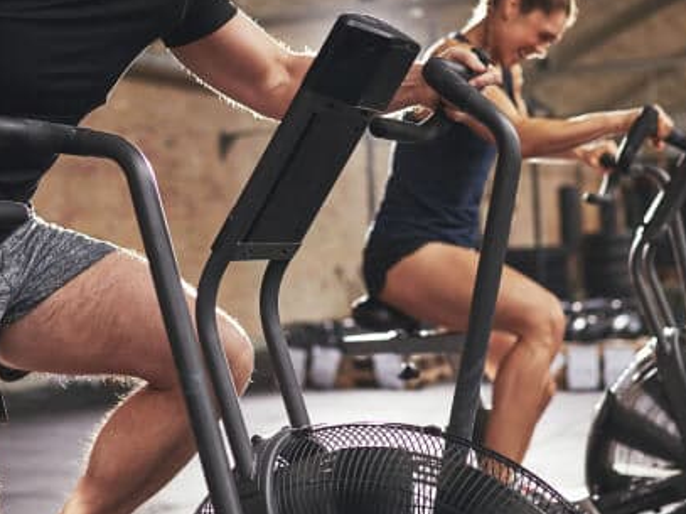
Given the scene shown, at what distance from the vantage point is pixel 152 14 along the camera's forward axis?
5.38ft

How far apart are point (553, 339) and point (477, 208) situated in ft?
1.31

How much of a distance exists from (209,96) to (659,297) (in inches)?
339

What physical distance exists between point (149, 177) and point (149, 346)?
0.45m

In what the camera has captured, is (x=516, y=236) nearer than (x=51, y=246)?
No

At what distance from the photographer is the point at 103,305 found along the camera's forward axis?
5.48ft

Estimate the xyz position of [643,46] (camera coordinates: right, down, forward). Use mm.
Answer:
(3971, -2787, 15132)

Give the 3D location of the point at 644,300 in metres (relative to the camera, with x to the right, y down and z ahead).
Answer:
(0.69, 0.10, 2.64)

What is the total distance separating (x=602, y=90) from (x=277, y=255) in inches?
631

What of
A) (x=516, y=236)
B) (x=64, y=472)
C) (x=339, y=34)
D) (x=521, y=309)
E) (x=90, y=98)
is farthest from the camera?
(x=516, y=236)

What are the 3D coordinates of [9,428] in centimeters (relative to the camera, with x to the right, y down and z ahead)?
(-188, 97, 660)

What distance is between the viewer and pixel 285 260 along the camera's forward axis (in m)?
1.43

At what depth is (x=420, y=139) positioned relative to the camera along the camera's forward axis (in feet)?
4.90

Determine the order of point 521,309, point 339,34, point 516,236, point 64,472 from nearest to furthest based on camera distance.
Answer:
point 339,34 → point 521,309 → point 64,472 → point 516,236

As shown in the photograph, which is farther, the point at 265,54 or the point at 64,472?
the point at 64,472

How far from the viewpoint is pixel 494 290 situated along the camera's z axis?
4.58ft

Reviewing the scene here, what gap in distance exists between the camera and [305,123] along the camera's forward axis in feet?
4.13

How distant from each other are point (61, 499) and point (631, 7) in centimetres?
1125

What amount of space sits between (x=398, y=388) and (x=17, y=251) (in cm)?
648

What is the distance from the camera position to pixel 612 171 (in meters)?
2.59

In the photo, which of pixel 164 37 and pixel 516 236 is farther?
pixel 516 236

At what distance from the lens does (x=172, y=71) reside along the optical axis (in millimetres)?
9492

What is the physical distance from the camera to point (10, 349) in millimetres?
1726
